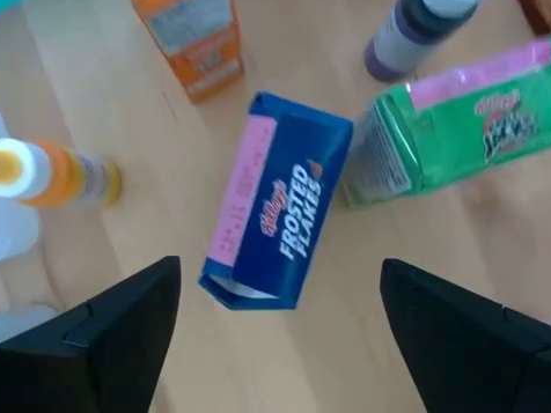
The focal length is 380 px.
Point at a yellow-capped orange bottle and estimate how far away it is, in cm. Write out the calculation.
Position in the image: (37, 174)
Edges: (37, 206), (39, 140)
Size in the image = sqrt((39 - 37)**2 + (206 - 140)**2) = 66 px
Real size ~ 3.2 cm
Distance = focal length * real size / size in the image = 380 * 3.2 / 66 = 18.4 cm
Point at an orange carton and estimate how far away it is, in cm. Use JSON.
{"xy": [191, 24], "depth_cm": 16.6}
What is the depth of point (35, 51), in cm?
26.7
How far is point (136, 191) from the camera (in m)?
0.26
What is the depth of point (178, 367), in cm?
26.0
